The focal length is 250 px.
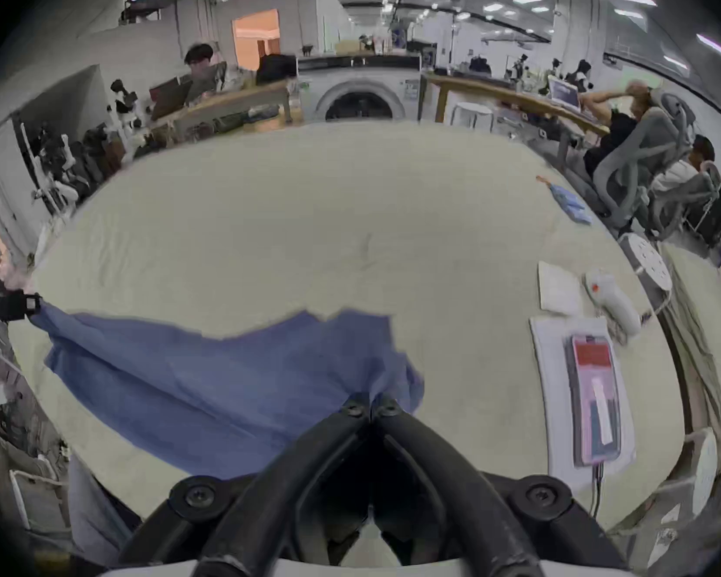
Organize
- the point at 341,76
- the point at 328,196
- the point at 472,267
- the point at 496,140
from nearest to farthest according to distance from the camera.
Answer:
1. the point at 472,267
2. the point at 328,196
3. the point at 496,140
4. the point at 341,76

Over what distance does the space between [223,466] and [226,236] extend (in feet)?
1.110

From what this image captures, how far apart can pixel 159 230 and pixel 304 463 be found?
56.5cm

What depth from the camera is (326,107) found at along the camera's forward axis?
1024 millimetres

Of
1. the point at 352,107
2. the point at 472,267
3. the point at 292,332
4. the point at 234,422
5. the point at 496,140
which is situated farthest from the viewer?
the point at 352,107

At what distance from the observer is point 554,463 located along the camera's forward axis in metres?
0.152

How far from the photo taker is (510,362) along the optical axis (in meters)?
0.226

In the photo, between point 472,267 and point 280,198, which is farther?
point 280,198

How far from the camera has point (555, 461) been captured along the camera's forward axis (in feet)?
0.499

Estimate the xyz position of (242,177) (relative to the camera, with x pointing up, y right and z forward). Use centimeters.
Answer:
(26.8, -28.7, 51.8)

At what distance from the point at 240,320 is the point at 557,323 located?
1.294ft

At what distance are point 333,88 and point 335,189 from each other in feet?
3.014

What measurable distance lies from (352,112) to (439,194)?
98.3cm

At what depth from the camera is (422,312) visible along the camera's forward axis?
0.887 feet

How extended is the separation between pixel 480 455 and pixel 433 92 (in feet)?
4.523

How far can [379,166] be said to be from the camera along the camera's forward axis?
1.666 ft

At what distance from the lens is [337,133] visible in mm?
694

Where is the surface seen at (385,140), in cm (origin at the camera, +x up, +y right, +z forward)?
(42.9, 7.1, 63.3)

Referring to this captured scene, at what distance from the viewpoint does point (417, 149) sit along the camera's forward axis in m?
0.588

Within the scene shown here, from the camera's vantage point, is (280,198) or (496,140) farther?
(496,140)

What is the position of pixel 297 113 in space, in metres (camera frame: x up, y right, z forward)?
(1.000, -0.368, 1.161)

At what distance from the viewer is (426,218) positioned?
37.8 centimetres
